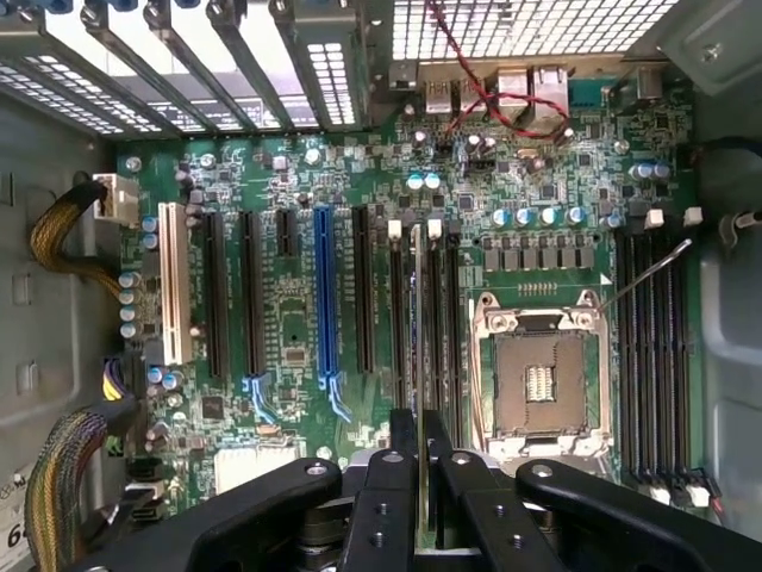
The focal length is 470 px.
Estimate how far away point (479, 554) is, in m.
0.078
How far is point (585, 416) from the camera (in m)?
0.258
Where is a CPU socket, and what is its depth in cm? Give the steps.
Location: (542, 381)
Edge pixels: (472, 377), (608, 374)
Size in the image = √((608 - 472)² + (377 - 374)²) = 136 px
Real size ≈ 7.6 cm
Depth = focal length · real size / size in the image = 470 · 7.6 / 136 = 26.3 cm
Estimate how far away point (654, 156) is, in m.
0.258
